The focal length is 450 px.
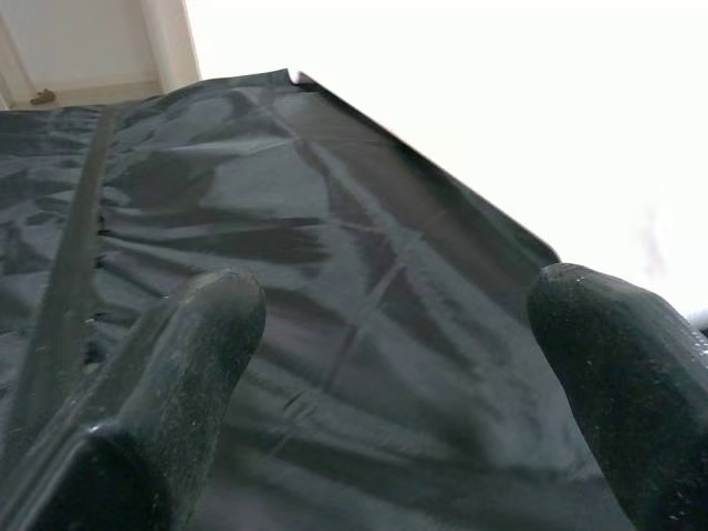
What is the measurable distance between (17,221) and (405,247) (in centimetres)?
21.7

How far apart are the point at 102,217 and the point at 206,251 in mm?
83

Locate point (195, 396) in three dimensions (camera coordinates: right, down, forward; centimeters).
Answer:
(-2.4, 1.9, 6.6)

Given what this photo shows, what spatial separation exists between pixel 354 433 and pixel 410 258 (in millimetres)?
97

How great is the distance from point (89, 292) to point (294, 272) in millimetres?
90

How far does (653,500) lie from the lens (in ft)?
0.207

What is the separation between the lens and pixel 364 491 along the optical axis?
11.6 centimetres

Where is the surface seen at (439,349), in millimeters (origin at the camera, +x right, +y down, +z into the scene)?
(28, 29, 155)

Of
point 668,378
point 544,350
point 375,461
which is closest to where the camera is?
point 668,378

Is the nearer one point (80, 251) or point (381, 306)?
point (381, 306)

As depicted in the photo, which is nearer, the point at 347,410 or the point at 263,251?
the point at 347,410

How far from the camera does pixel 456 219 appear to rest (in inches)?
9.20

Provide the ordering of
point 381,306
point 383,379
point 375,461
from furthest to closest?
point 381,306
point 383,379
point 375,461

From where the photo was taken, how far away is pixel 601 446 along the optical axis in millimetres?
75

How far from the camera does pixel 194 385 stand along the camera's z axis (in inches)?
2.58

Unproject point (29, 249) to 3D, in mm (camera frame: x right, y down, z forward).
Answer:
(-166, -8, 226)

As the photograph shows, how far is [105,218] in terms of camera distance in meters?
0.252

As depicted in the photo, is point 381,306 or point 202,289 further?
point 381,306

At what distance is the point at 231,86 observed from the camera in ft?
1.576

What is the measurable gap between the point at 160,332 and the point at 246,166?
25.5 cm

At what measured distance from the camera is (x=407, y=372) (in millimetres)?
147

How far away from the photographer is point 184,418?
6.3 cm
